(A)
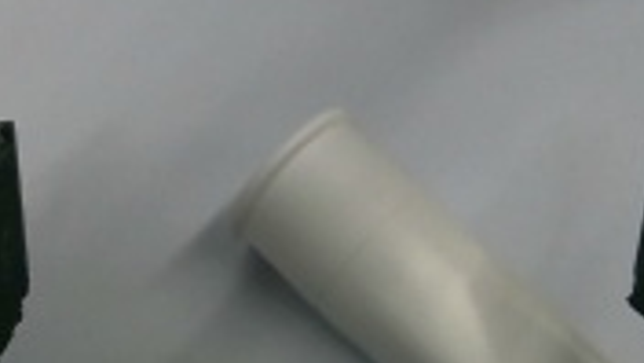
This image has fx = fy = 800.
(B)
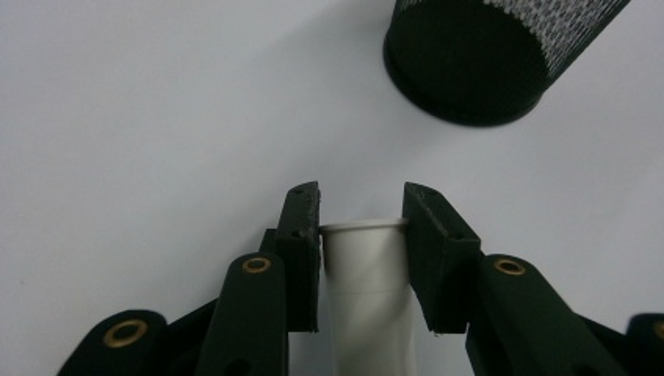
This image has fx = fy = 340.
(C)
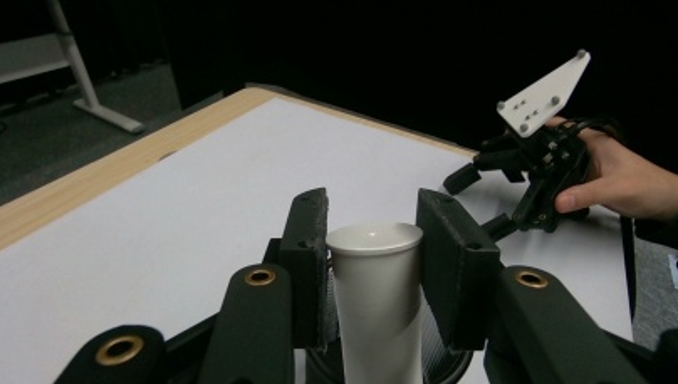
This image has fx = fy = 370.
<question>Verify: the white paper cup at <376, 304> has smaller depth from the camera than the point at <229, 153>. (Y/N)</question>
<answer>Y</answer>
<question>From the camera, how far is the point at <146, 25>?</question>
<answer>In camera coordinates, the point at <146, 25> has a depth of 2.424 meters.</answer>
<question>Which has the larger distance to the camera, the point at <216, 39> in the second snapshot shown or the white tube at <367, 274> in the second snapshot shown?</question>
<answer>Of the point at <216, 39> in the second snapshot shown and the white tube at <367, 274> in the second snapshot shown, the more remote from the camera is the point at <216, 39> in the second snapshot shown.</answer>
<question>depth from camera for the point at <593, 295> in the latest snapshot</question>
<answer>The point at <593, 295> in the latest snapshot has a depth from the camera of 0.320 meters.</answer>
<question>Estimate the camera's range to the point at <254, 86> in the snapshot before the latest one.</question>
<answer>The camera is separated from the point at <254, 86> in the snapshot before the latest one by 0.163 meters.</answer>
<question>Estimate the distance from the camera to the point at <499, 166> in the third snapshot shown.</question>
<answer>The distance from the camera to the point at <499, 166> in the third snapshot shown is 0.385 meters.</answer>
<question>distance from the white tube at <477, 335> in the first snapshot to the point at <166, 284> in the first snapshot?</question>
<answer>A straight line from the white tube at <477, 335> in the first snapshot to the point at <166, 284> in the first snapshot would be 0.052 meters long.</answer>
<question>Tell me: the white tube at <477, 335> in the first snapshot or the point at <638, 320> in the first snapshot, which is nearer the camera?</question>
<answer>The nearer to the camera, of the white tube at <477, 335> in the first snapshot and the point at <638, 320> in the first snapshot, is the white tube at <477, 335> in the first snapshot.</answer>
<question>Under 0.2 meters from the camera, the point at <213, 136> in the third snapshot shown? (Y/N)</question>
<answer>N</answer>
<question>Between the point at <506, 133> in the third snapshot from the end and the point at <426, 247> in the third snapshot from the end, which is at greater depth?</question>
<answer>Comparing the point at <506, 133> in the third snapshot from the end with the point at <426, 247> in the third snapshot from the end, the object at greater depth is the point at <506, 133> in the third snapshot from the end.</answer>
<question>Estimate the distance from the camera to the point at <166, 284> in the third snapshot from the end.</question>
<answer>The point at <166, 284> in the third snapshot from the end sits 0.134 meters from the camera.</answer>
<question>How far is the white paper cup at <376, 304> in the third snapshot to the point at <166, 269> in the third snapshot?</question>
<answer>The distance of the white paper cup at <376, 304> in the third snapshot from the point at <166, 269> in the third snapshot is about 0.283 meters.</answer>
